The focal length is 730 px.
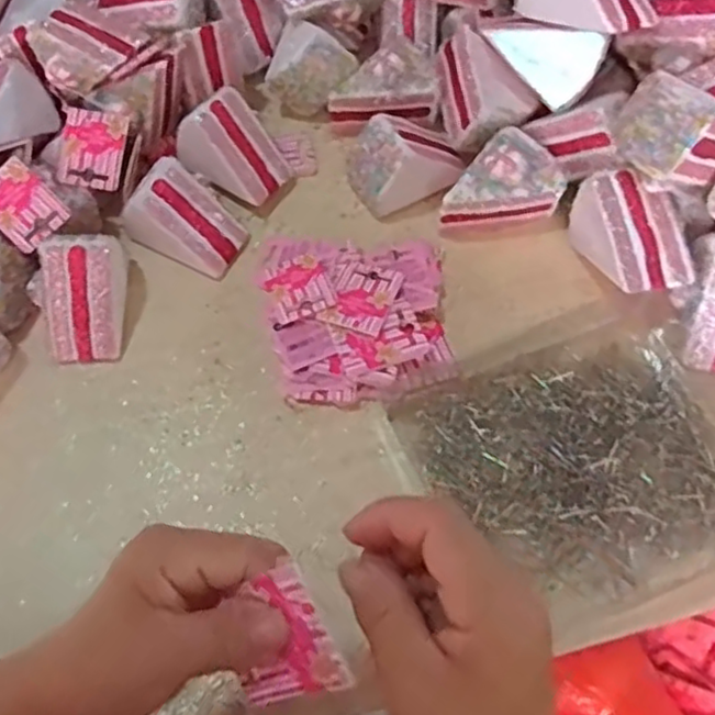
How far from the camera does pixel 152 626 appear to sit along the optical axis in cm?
28.5

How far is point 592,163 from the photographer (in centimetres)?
55.4

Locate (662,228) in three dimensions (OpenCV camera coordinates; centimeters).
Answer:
(20.9, -9.0, 52.6)

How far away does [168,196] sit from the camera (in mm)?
541

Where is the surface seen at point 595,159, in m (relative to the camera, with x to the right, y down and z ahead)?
(0.174, -0.147, 0.551)

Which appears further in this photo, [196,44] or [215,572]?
[196,44]

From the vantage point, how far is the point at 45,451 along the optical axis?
1.682ft

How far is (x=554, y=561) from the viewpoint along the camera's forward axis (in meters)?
0.49

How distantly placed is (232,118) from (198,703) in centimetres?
41.9

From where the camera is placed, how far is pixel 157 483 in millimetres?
506

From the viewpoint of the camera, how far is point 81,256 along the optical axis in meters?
0.51

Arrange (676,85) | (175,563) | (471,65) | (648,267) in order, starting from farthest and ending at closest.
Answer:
(471,65) > (648,267) > (676,85) > (175,563)

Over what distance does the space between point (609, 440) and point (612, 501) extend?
38 millimetres

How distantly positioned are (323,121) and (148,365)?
272 millimetres

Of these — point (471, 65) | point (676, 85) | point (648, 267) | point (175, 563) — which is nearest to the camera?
point (175, 563)

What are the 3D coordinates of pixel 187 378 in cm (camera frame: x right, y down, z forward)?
(-12.6, 1.5, 53.3)

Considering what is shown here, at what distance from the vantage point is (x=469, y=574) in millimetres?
263

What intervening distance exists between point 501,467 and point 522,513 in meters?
0.03

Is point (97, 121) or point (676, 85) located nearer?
point (676, 85)

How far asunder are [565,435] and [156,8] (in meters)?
0.45

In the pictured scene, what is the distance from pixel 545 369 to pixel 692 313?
10.6 cm

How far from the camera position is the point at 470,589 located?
26.2cm

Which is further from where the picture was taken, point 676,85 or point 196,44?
point 196,44
